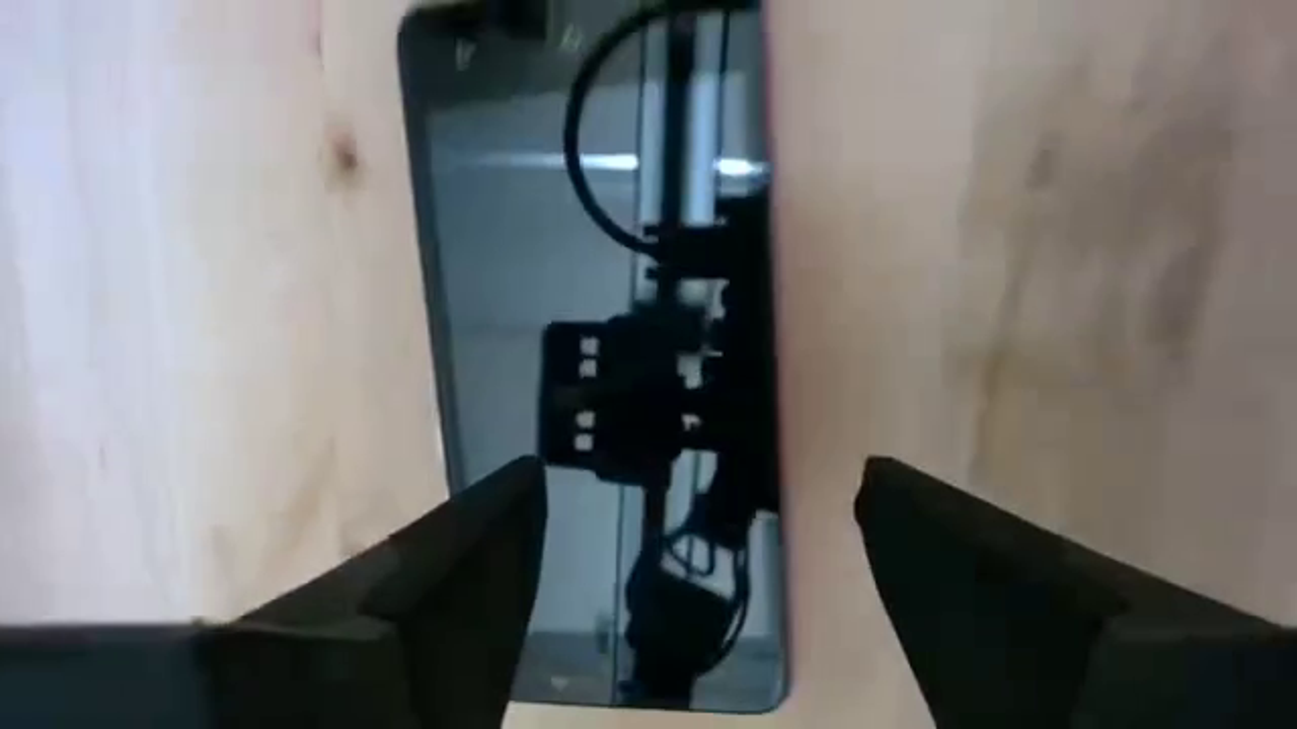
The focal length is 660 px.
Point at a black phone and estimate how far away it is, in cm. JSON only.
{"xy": [598, 304], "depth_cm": 13.7}
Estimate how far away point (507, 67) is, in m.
0.132
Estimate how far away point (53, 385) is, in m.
0.166
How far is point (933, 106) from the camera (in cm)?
12.3
